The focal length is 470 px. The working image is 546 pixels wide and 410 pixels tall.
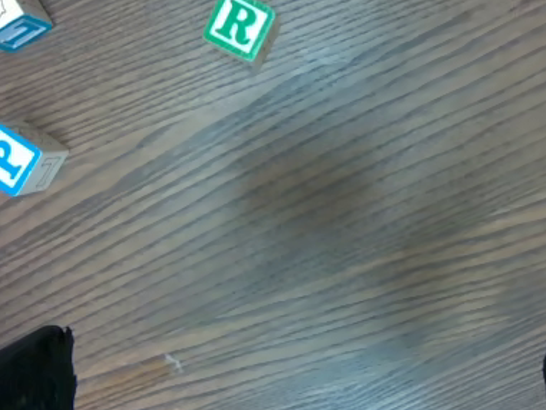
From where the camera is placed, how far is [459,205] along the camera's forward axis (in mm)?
272

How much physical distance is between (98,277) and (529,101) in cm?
28.2

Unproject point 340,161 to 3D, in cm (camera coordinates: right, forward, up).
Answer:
(4.1, 27.4, 2.6)

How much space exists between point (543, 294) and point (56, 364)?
281mm

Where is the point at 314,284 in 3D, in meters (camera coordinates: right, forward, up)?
(0.026, 0.288, -0.049)

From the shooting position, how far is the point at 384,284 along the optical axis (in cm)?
28.4

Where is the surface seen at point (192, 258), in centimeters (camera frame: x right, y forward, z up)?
(-4.8, 29.1, -3.2)

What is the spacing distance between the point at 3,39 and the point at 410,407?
0.32 m

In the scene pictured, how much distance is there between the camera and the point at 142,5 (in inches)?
10.61

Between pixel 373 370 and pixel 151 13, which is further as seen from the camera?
pixel 373 370

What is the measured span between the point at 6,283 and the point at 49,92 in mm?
119

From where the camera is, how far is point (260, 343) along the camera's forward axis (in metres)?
0.30

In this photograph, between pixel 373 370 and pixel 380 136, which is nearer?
pixel 380 136

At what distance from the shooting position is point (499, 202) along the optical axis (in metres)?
0.27

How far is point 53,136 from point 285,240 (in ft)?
0.49

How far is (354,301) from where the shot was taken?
28.7cm

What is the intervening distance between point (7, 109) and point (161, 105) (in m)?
0.09

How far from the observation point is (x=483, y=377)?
11.34 inches

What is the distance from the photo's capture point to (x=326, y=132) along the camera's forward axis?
0.27m

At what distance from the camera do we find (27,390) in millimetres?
81
